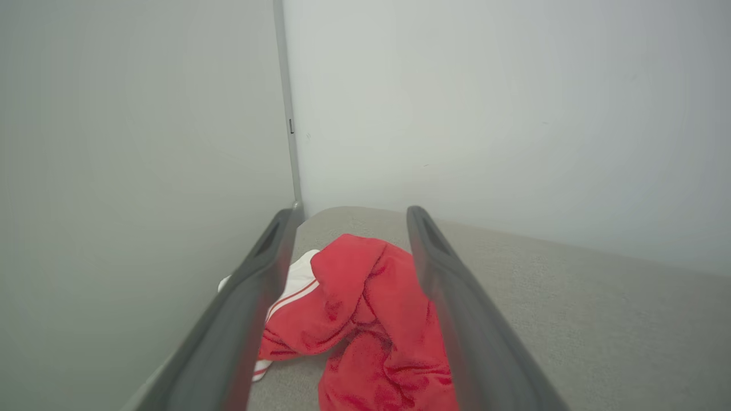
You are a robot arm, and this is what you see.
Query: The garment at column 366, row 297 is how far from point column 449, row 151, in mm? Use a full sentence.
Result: The straight-line distance between point column 449, row 151 and the garment at column 366, row 297 is 440 mm.
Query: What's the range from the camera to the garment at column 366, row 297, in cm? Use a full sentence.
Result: From where the picture was taken, the garment at column 366, row 297 is about 24.6 cm away.
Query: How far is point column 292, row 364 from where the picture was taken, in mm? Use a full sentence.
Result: The distance from the camera to point column 292, row 364 is 262 mm.
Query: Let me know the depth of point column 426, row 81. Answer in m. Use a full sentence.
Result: Point column 426, row 81 has a depth from the camera of 0.560 m.
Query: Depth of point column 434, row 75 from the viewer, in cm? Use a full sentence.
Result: Seen from the camera, point column 434, row 75 lies at a depth of 54.9 cm.
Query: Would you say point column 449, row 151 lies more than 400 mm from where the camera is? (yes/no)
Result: Yes
